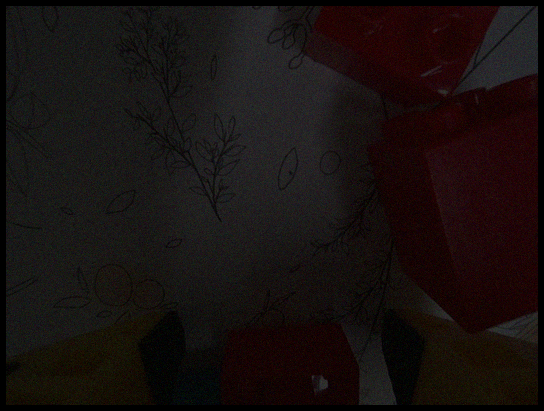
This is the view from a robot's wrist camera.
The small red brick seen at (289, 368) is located 17 millimeters from the end effector's fingertips.
